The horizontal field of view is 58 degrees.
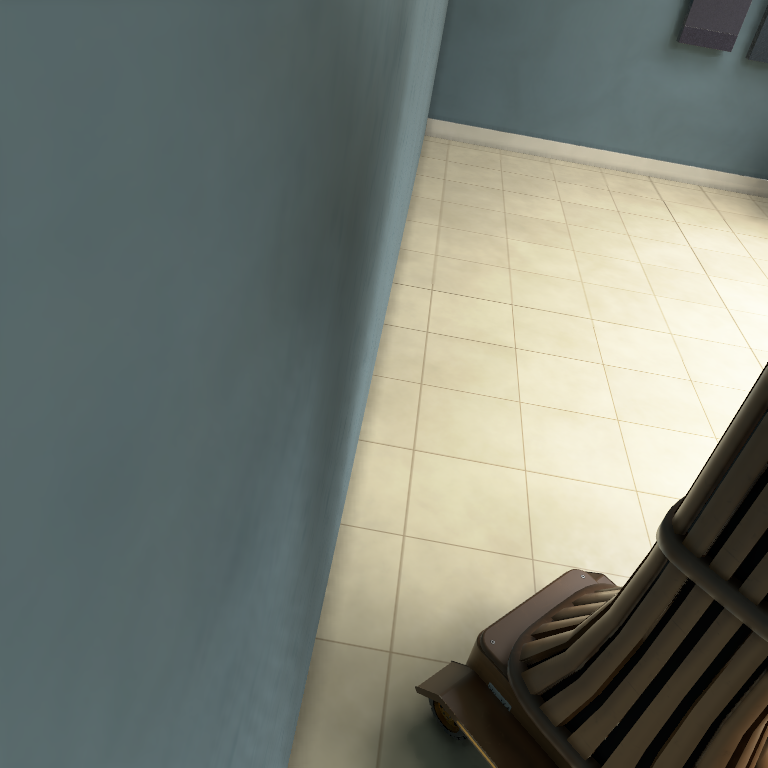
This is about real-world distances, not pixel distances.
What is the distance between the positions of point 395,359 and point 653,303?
1.21 m

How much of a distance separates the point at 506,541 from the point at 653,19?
323.6 centimetres

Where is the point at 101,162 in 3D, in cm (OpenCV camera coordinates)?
(-4.1, -3.2, 10.0)

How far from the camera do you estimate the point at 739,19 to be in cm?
349.5

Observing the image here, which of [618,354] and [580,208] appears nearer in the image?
[618,354]

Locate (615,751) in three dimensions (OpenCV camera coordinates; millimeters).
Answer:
(325, 516, 964)

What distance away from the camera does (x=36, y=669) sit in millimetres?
109

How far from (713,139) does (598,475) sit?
2945 millimetres

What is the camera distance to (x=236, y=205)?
178 mm

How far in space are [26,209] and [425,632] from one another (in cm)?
141.4

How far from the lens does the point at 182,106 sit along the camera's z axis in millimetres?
127

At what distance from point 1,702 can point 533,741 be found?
117.5cm

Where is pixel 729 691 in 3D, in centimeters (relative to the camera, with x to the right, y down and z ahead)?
(41.0, 36.5, 81.6)

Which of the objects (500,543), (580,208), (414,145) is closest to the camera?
(500,543)

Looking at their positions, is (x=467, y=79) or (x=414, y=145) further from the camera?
(x=467, y=79)

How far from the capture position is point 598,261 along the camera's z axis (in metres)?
2.98

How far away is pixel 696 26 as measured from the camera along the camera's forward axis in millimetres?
3533

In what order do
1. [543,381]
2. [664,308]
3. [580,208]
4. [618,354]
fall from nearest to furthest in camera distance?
1. [543,381]
2. [618,354]
3. [664,308]
4. [580,208]

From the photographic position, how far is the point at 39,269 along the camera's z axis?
8.8cm

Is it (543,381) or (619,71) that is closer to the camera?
(543,381)

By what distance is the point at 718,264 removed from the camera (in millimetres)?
3148

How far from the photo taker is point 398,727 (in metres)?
1.23

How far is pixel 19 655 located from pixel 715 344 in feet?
9.03
